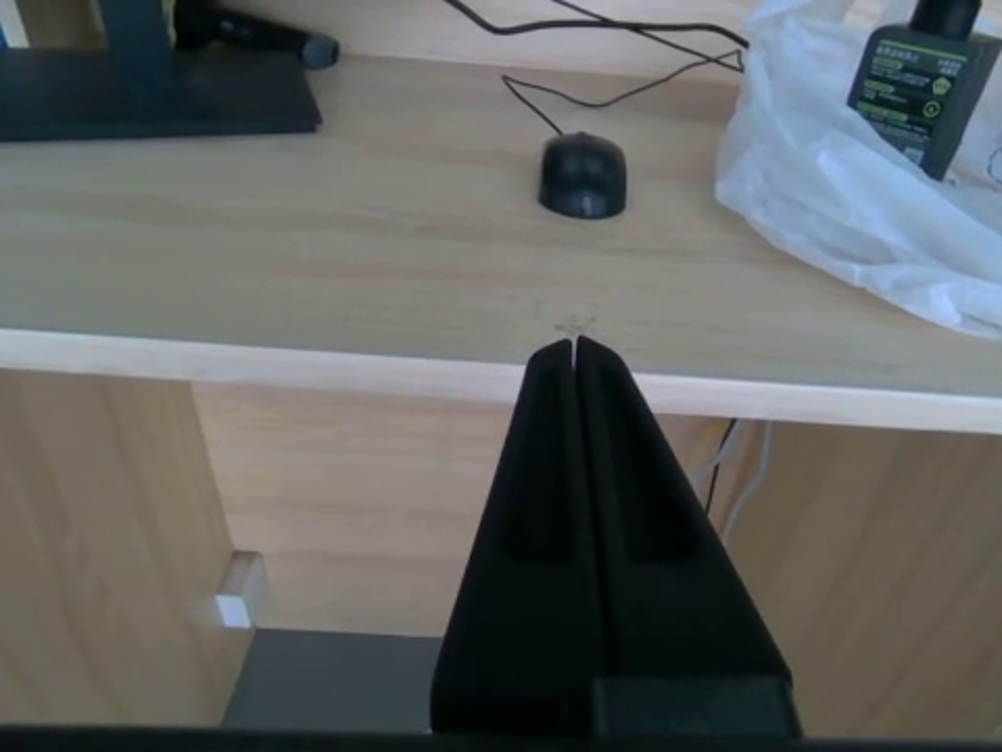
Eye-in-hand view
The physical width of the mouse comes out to 5.1 centimetres.
